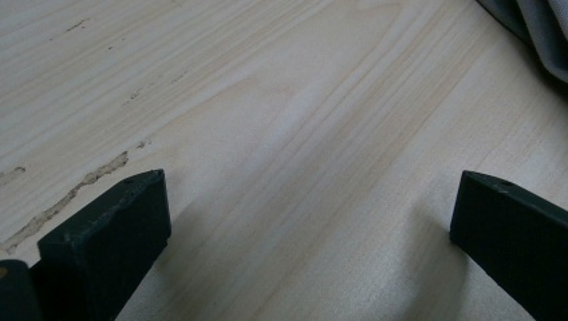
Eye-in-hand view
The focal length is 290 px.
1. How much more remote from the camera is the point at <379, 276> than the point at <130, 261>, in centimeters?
The gap is 2.3 cm.
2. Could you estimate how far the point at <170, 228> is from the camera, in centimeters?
The camera is 9.6 cm from the point at <170, 228>.
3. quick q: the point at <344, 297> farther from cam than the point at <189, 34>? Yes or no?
No.
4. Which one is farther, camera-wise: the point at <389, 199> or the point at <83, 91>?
Probably the point at <83, 91>.
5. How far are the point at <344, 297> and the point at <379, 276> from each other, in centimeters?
The distance is about 1.3 cm.
